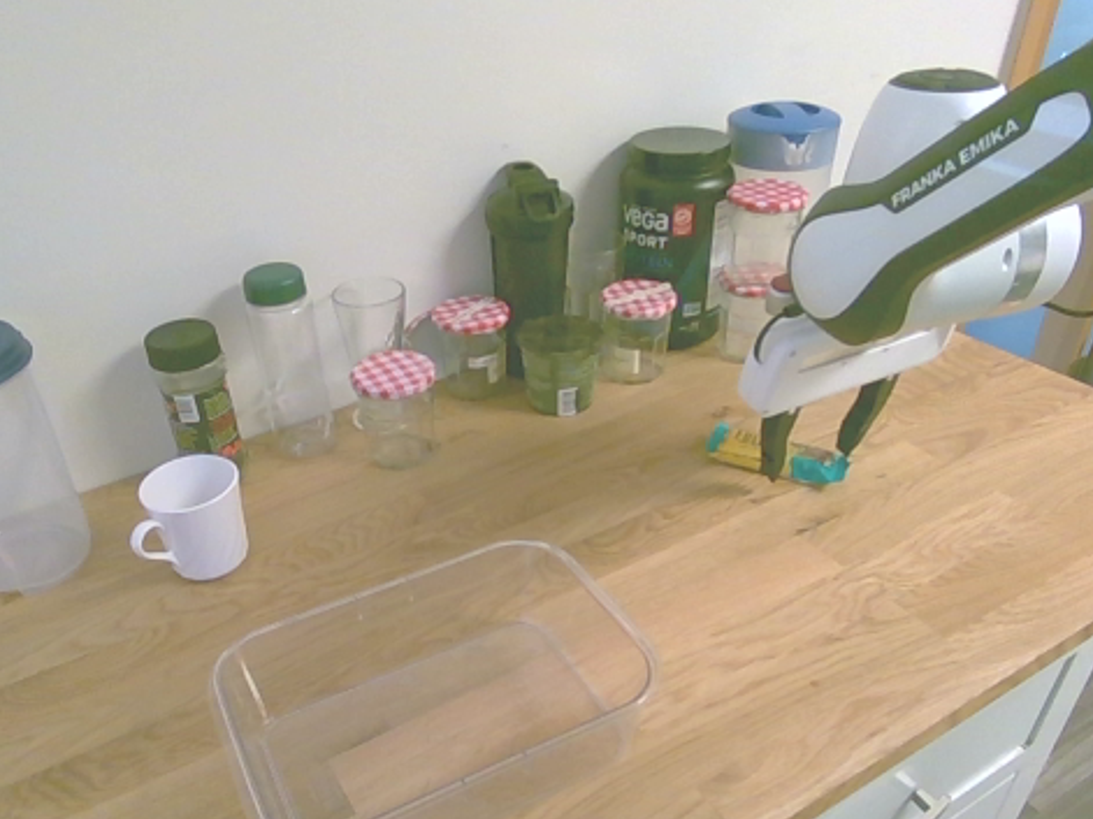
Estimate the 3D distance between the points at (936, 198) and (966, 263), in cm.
7.8
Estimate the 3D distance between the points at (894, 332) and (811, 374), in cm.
15.8
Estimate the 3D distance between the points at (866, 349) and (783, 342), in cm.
9.4
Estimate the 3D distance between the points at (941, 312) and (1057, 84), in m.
0.16
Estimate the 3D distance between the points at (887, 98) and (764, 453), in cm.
31.1
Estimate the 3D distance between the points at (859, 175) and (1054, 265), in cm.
14.3
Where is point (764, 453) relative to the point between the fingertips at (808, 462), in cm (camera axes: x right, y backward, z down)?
-5.0, 2.6, -0.7
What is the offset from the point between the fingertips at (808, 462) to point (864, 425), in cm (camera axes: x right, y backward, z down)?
4.2, 2.3, -3.3
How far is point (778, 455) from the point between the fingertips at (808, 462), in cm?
6.6
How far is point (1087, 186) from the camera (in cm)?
42.5
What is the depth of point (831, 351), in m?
0.72
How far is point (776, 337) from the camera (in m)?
0.70
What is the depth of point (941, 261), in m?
0.50
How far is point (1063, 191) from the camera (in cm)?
42.9
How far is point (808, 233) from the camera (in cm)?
57.2
